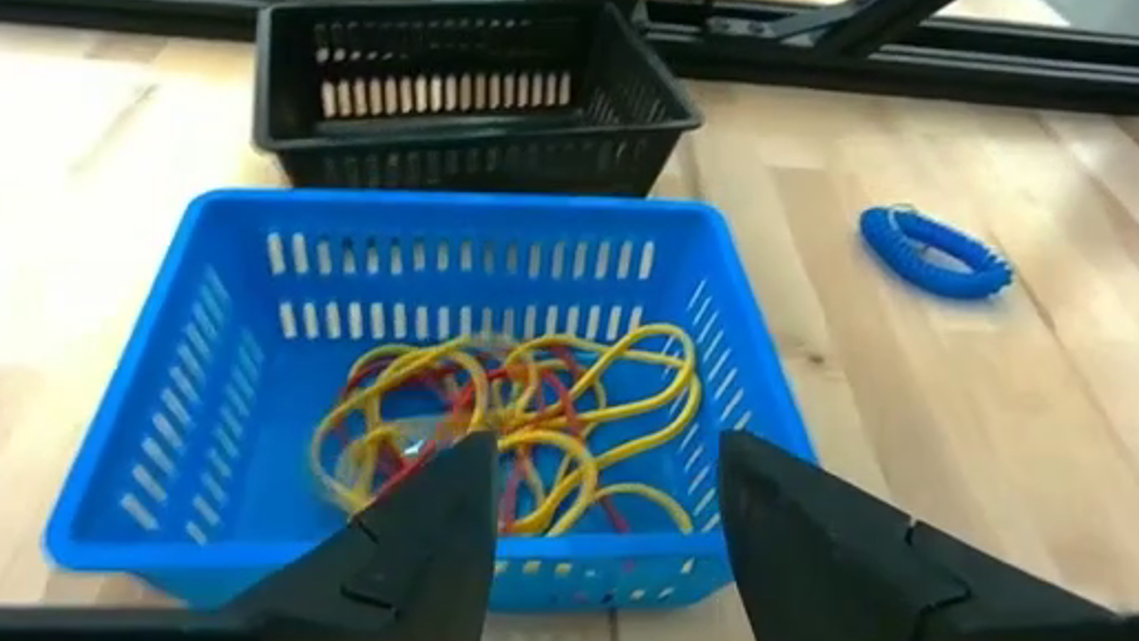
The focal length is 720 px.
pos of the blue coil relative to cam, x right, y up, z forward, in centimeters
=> (15.3, 4.3, 30.7)
